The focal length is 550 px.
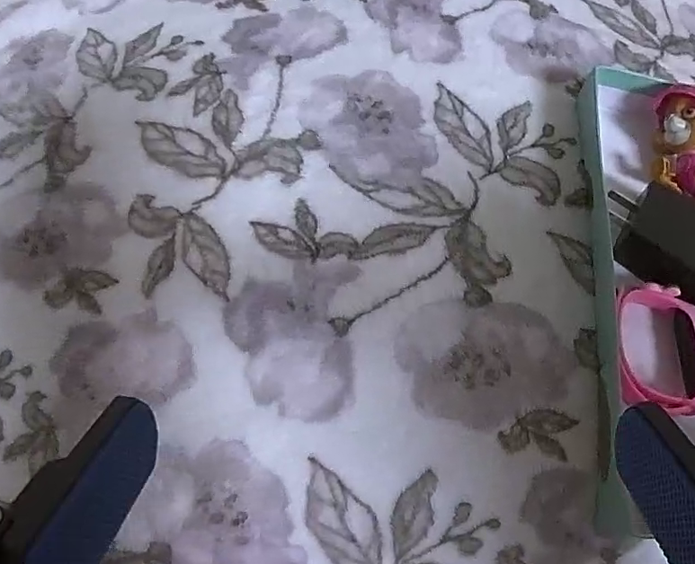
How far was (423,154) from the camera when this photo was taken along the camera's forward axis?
0.266 metres

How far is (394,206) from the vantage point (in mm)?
255

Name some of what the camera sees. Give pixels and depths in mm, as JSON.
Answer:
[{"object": "teal tray", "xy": [597, 290], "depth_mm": 233}, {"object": "flower-print tabletop", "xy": [191, 191], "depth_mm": 253}]

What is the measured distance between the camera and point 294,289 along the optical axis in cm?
23.9

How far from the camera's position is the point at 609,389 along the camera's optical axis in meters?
0.207

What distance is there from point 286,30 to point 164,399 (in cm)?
21.2

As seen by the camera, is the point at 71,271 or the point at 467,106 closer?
the point at 71,271

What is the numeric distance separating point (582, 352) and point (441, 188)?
4.02 inches

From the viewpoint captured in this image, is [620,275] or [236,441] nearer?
[236,441]

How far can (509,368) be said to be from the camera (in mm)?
229

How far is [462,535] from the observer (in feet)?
0.665

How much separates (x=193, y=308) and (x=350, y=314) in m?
0.068

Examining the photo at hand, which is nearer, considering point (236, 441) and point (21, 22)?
point (236, 441)

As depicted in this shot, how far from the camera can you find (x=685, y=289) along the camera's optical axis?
0.728 ft

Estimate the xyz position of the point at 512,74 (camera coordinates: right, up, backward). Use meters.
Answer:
(0.093, 0.117, -0.288)

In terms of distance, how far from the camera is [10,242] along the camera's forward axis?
23.9 centimetres

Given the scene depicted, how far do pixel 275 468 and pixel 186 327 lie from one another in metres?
0.070

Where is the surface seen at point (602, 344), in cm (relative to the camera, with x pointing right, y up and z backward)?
(11.0, -2.9, -22.1)
